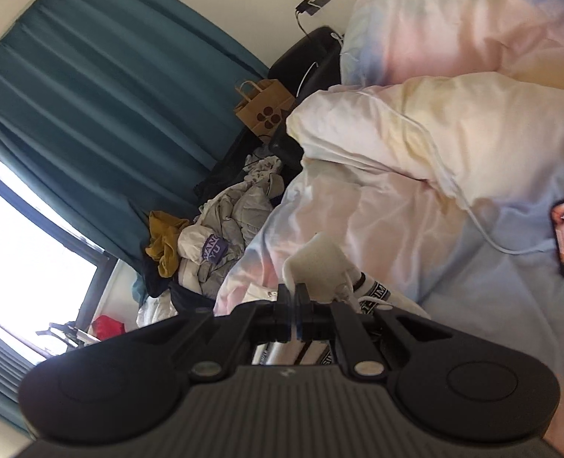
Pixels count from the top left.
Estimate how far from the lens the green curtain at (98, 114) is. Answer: around 1138 millimetres
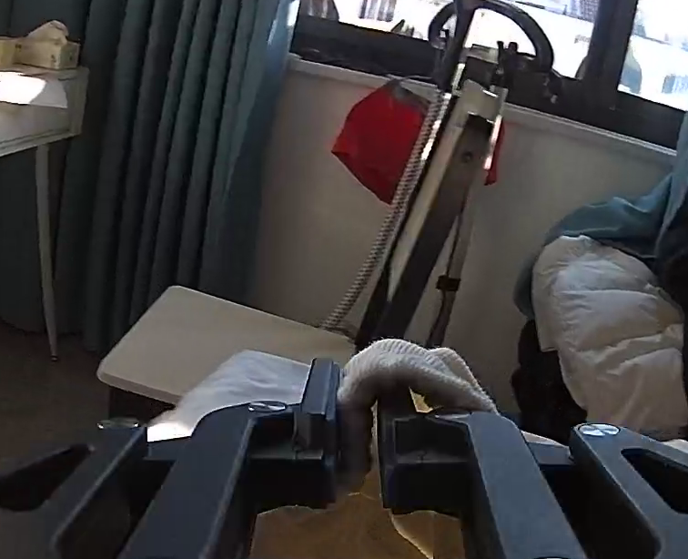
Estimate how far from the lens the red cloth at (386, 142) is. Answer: around 1358 millimetres
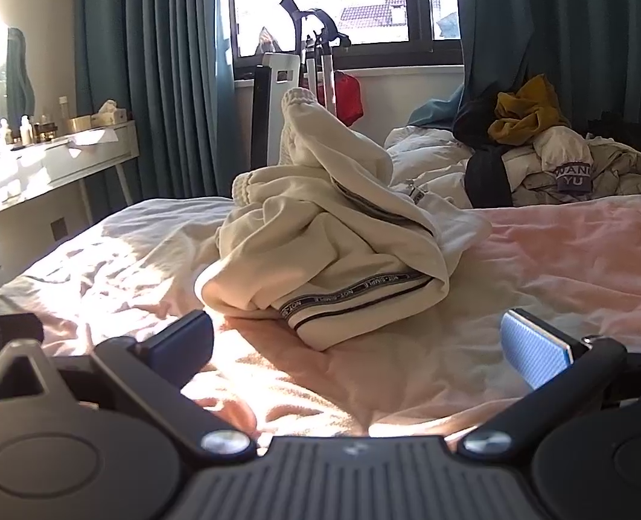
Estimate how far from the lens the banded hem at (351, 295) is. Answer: around 441 millimetres
